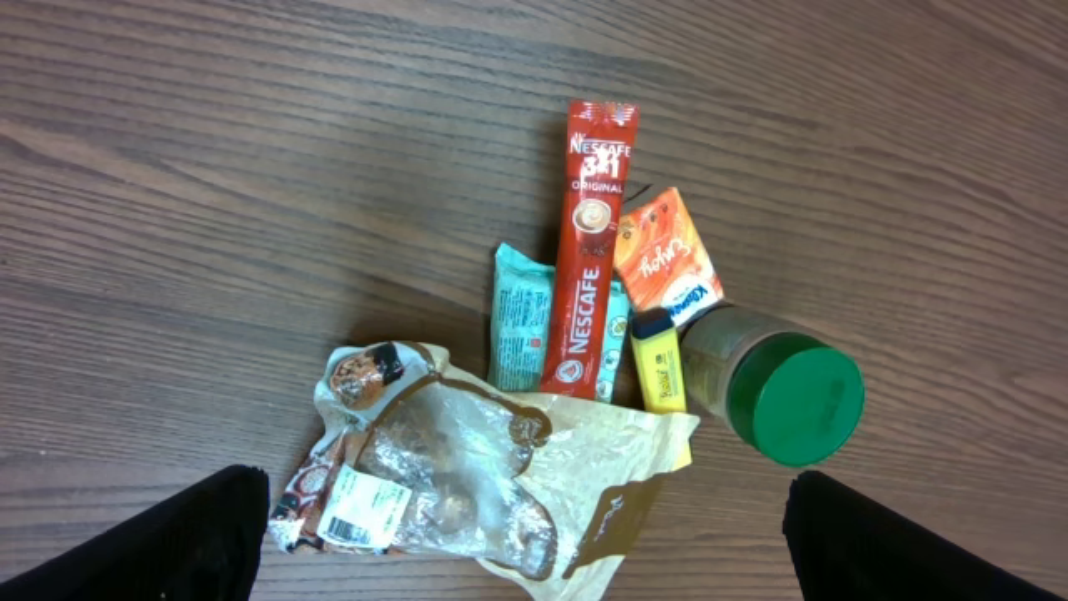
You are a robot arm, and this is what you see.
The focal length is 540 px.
Q1. With sorted(objs, key=lambda o: o.x), would the green-lidded jar at (776, 383) appear after or before a detection at the image's centre column?
A1. after

Q2. Should a gripper that must stay clear of the red stick packet at (603, 122) avoid moving right from the green-lidded jar at (776, 383), as seen by the camera?
A2. no

Q3. If the screen darkens row by row starting at the top, which of the red stick packet at (603, 122) or the snack packet at (458, 468) goes dark first?
A3. the red stick packet

